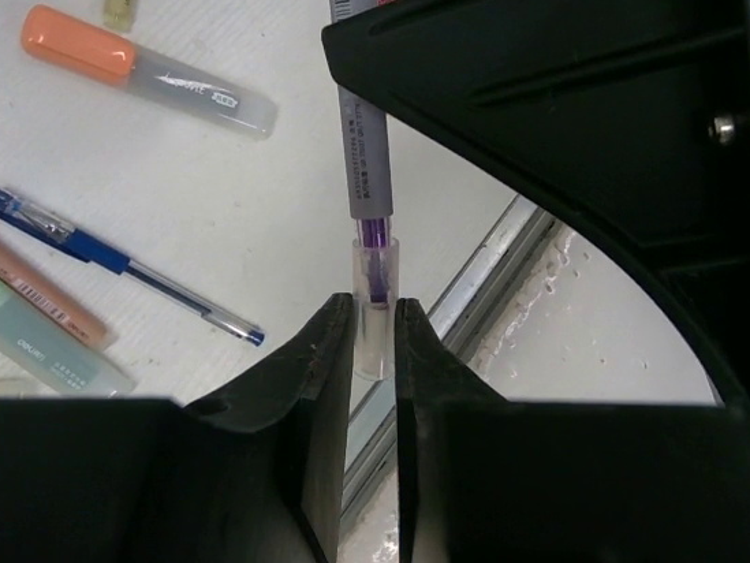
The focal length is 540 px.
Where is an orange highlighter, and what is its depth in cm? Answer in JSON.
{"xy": [56, 38], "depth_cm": 23.7}
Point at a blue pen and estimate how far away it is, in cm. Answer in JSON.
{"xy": [10, 207], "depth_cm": 24.2}
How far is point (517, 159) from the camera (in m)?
0.11
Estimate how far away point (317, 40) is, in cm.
31.1
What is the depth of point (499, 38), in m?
0.10
